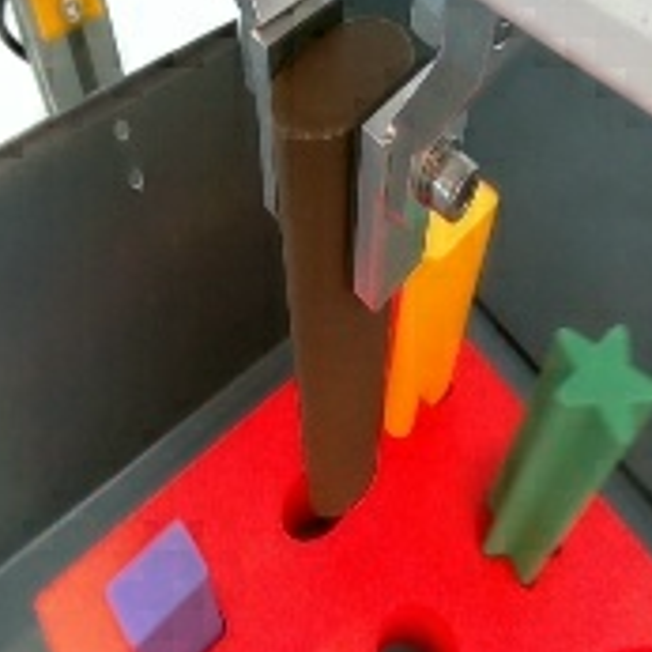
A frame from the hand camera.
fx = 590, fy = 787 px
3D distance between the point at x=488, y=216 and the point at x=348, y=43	11.3 cm
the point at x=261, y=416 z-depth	29.8 cm
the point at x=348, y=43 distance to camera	13.2 cm
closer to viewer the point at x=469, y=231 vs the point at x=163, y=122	the point at x=469, y=231
